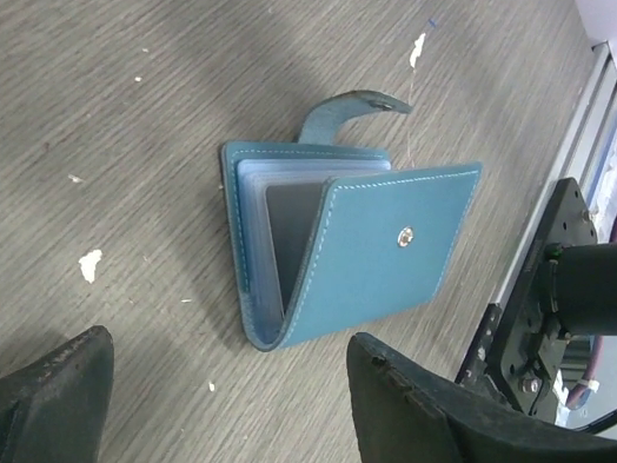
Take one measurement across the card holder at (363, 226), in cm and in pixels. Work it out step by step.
Actual span ≈ 9.3 cm
Edge pixels: (319, 105), (383, 316)
Apparent span = √((383 - 319)² + (316 - 105)²) = 220 px
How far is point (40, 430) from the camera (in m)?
0.093
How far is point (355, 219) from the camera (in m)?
0.166
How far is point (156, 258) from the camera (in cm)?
17.6
